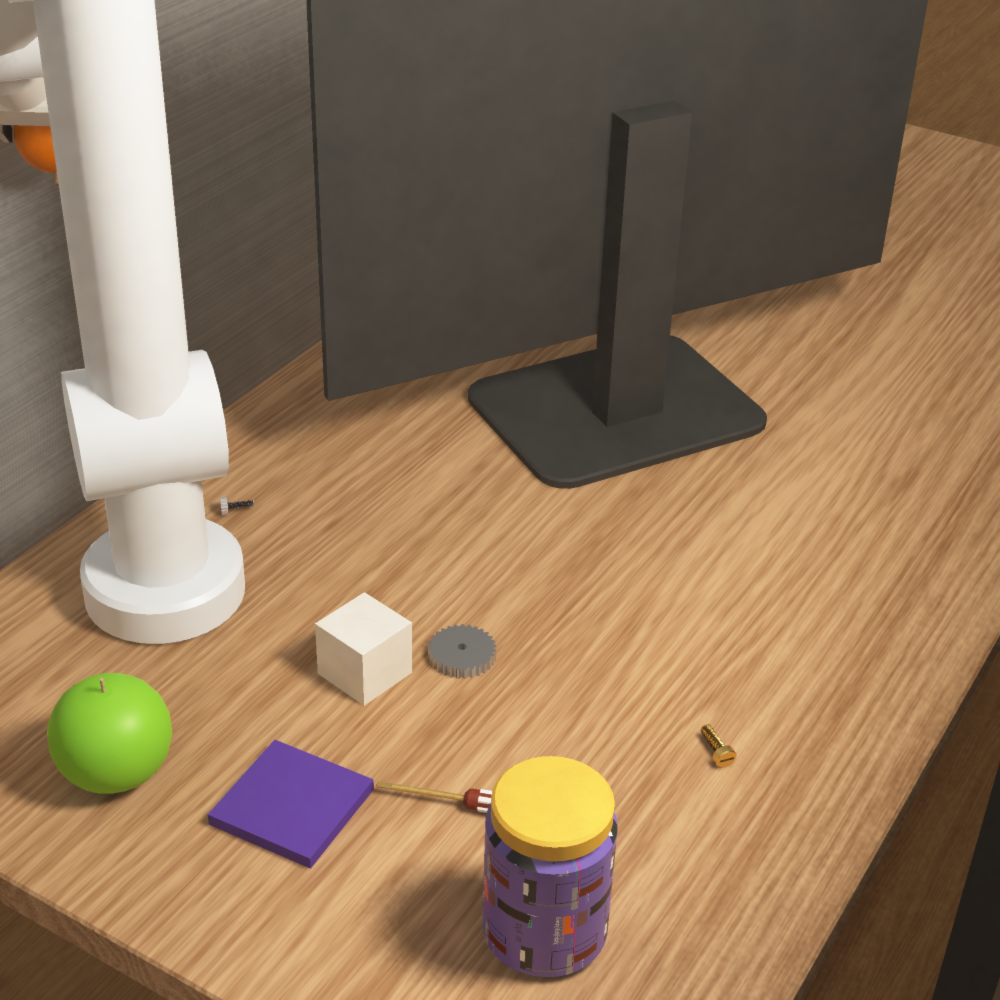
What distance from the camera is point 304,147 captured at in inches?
73.09

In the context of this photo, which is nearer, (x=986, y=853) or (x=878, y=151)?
(x=986, y=853)

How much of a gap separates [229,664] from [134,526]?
4.58 inches

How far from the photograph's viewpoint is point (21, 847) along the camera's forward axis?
40.08 inches

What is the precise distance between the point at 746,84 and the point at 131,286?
536 mm

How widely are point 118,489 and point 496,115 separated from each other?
0.383 m

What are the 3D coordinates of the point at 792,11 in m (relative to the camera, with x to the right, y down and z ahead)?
(0.225, -0.376, 1.277)

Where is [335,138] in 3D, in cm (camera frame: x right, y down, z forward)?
(-11.4, -25.1, 115.1)

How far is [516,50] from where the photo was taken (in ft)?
3.874

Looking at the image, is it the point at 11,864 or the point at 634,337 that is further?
the point at 634,337

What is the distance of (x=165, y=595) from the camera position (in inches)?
45.69

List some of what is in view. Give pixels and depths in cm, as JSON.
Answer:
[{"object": "bolt", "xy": [233, 505], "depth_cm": 129.3}]

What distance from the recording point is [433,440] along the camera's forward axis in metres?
1.385

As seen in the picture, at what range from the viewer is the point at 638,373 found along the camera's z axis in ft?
4.505

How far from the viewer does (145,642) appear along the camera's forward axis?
116.6 centimetres

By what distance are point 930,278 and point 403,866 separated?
903mm

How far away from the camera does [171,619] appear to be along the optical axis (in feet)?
3.791

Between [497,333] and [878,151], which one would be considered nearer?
[497,333]
